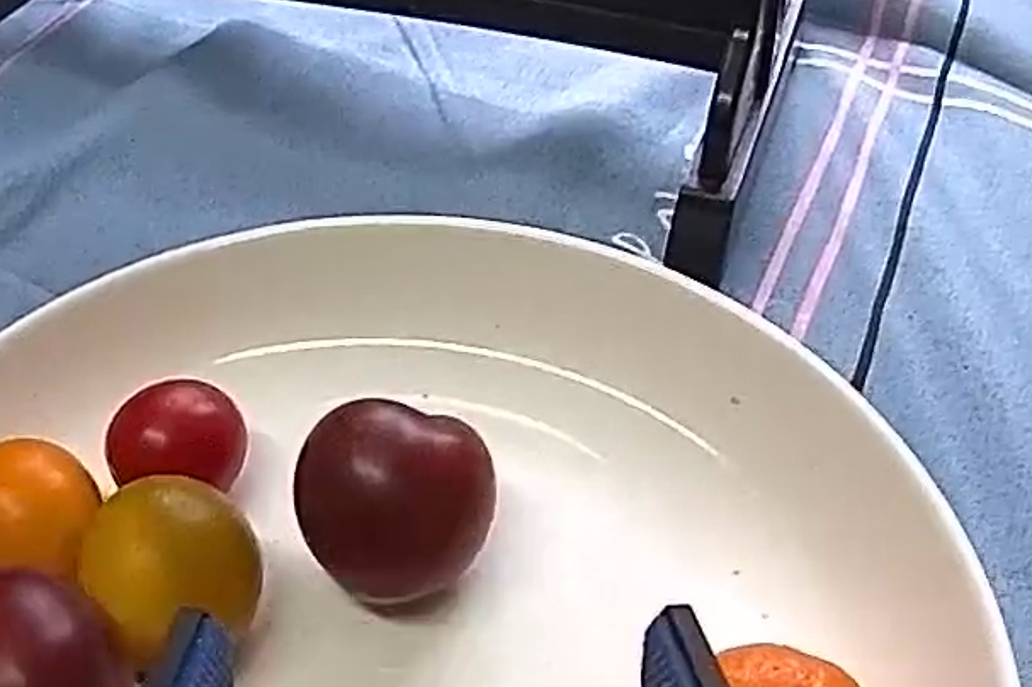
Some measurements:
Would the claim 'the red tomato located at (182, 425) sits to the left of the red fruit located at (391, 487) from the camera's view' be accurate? Yes
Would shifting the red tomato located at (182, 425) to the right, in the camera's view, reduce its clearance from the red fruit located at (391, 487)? Yes
